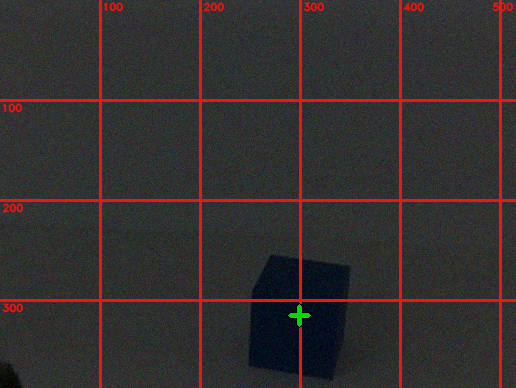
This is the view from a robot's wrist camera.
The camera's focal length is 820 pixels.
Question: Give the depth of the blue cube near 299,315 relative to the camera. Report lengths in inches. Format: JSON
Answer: {"answer_in": 18.1}

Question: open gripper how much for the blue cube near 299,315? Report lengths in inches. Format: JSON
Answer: {"answer_in": 2.1}

